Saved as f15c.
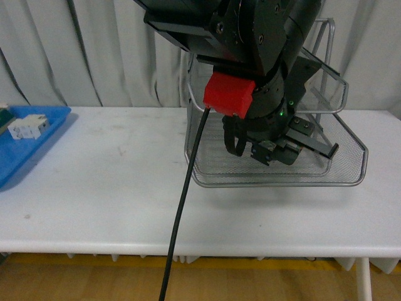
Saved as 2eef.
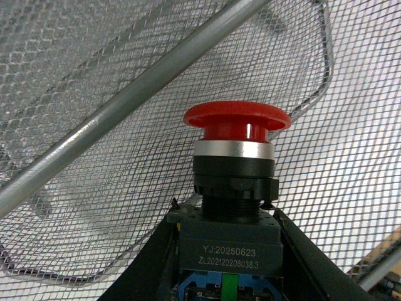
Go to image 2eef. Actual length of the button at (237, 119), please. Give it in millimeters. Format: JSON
{"value_mm": 35}
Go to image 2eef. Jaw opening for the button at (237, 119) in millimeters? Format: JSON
{"value_mm": 12}
